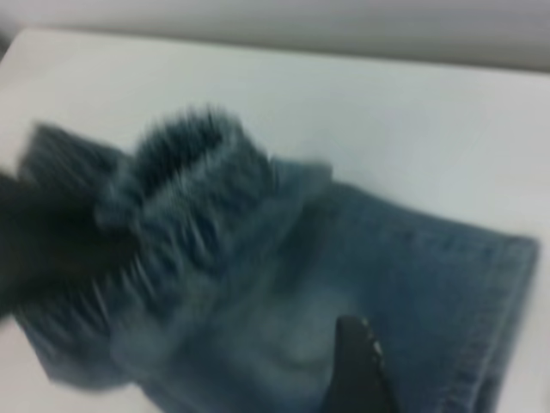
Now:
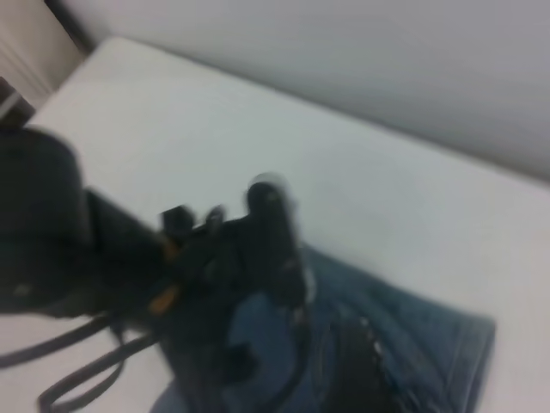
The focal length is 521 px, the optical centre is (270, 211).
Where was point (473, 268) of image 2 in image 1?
[450, 183]
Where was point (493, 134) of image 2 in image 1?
[445, 14]
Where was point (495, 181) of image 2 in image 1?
[458, 71]
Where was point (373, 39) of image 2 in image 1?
out of view
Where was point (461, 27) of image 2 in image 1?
out of view
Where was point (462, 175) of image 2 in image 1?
[418, 74]
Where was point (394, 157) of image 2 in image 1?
[337, 73]
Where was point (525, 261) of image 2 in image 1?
[510, 158]
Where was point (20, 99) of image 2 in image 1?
out of view
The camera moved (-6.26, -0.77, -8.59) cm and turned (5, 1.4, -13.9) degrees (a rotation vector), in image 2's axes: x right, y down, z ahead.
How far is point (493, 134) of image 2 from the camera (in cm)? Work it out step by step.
In image 1: (445, 14)
Lens distortion: small
Without the rotation = (445, 14) rotated by (-5, -1.4, 13.9) degrees = (462, 110)
Parallax in x = 462 − 493 = -31 px
Pixels from centre = 462 − 270 = 192 px
Depth = (focal length × move right − pixels from centre × move ahead) ÷ parallax = (521 × (-6.26) − 192 × (-8.59)) ÷ (-31) = (-3261.46 − (-1649.28)) ÷ (-31) = -1612.18 ÷ (-31) = 52.0 cm
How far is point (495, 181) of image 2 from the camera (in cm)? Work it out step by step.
In image 1: (458, 71)
Lens distortion: small
Without the rotation = (458, 71) rotated by (-5, -1.4, 13.9) degrees = (463, 165)
Parallax in x = 463 − 495 = -32 px
Pixels from centre = 463 − 270 = 193 px
Depth = (focal length × move right − pixels from centre × move ahead) ÷ parallax = (521 × (-6.26) − 193 × (-8.59)) ÷ (-32) = (-3261.46 − (-1657.87)) ÷ (-32) = -1603.59 ÷ (-32) = 50.1 cm
